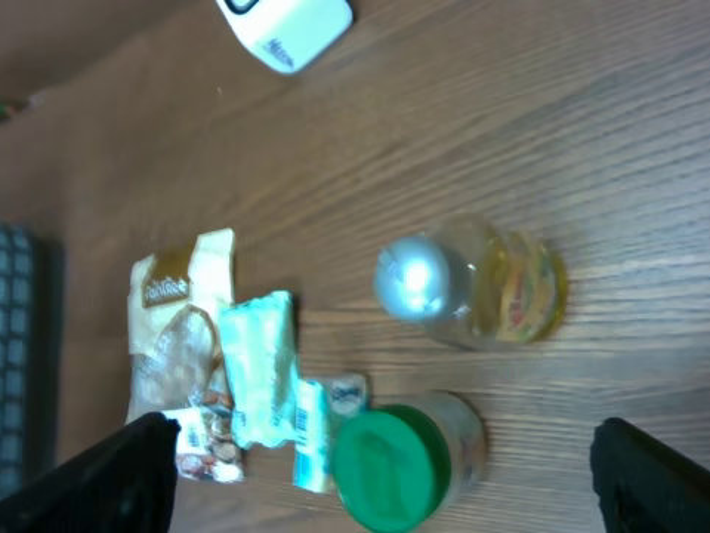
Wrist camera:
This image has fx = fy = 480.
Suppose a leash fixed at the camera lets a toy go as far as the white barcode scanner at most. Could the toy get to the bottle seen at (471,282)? yes
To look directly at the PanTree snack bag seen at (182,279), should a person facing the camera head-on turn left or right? right
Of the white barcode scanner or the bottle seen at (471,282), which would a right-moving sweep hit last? the bottle
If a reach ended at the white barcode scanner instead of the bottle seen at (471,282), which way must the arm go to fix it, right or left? right
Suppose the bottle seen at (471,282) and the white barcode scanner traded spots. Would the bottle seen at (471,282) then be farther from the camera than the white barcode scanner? yes
